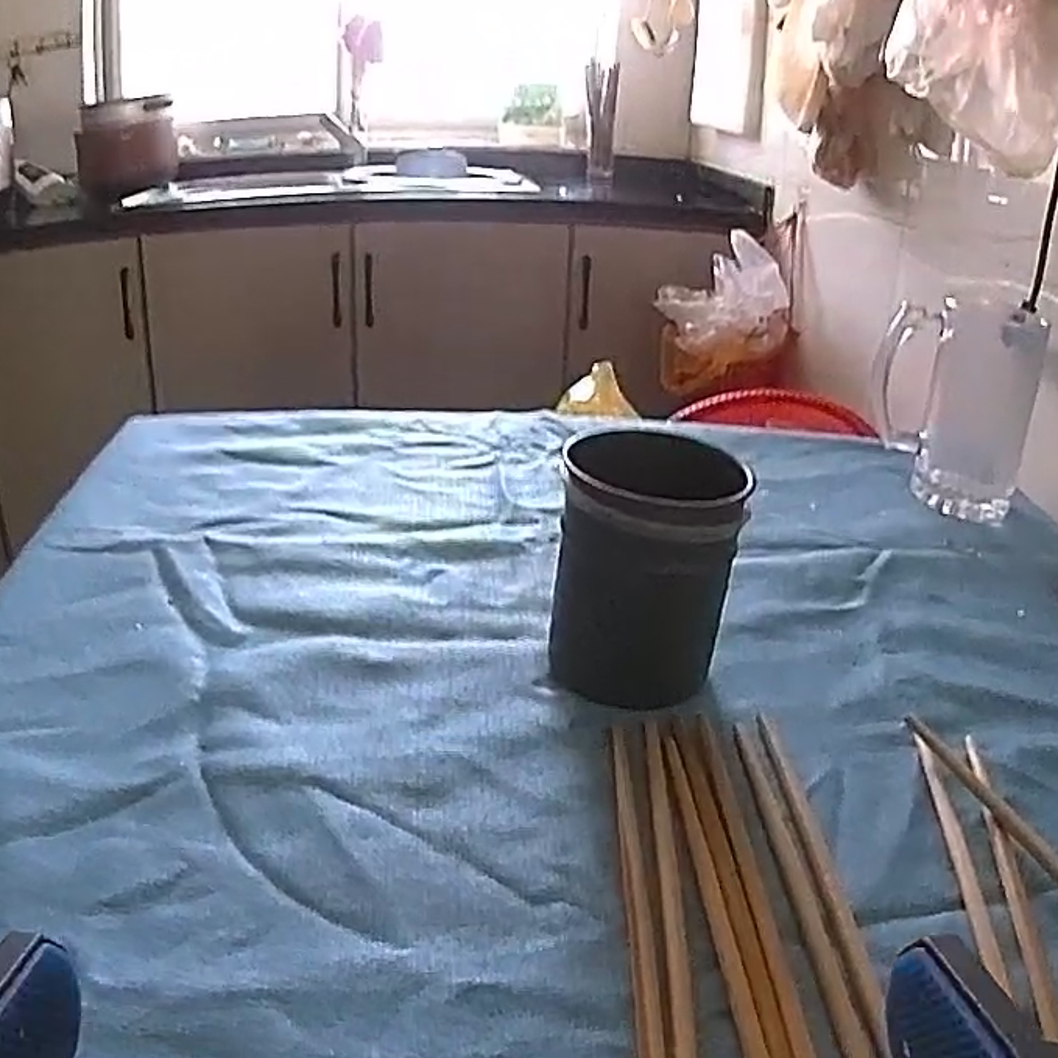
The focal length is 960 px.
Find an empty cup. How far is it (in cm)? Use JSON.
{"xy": [648, 586], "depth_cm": 38.2}
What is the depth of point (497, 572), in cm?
51.5
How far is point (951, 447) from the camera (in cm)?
62.0
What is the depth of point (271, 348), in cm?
157.8
